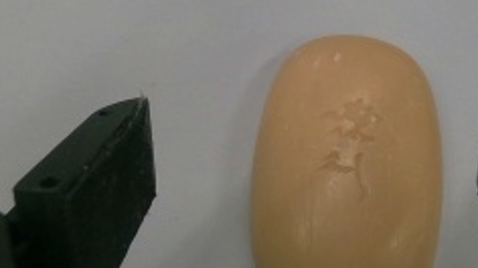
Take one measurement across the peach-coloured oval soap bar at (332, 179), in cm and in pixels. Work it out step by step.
Actual size ≈ 5.5 cm
Edges: (254, 179), (440, 179)
Size in the image = 440 - 254 = 186 px
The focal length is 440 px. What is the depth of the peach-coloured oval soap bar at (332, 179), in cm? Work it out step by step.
Distance from the camera = focal length × actual size / size in the image = 440 × 5.5 / 186 = 13.0 cm
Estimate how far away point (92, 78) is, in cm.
17.1
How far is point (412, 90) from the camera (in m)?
0.138
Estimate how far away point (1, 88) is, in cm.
17.1
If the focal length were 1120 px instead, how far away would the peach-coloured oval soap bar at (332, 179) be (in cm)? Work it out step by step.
Distance from the camera = focal length × actual size / size in the image = 1120 × 5.5 / 186 = 33.1 cm
